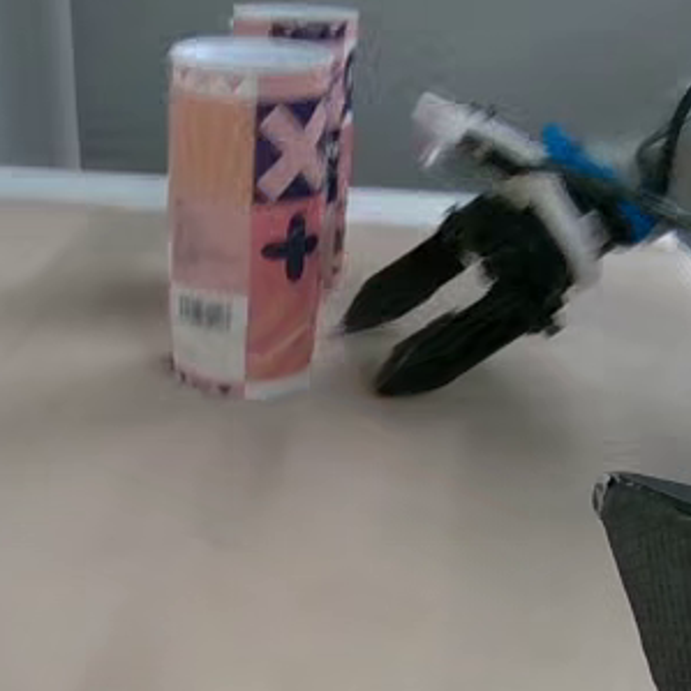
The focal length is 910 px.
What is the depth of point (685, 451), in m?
0.40
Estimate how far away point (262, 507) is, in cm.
36.3
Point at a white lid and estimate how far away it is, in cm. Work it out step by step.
Pixel: (220, 54)
Edge pixels: (172, 56), (333, 56)
Span in pixels = 333 − 172 = 161 px
Actual span ≈ 6.9 cm
Distance = focal length × actual span ÷ span in pixels = 910 × 6.9 ÷ 161 = 39.0 cm
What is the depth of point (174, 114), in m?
0.39
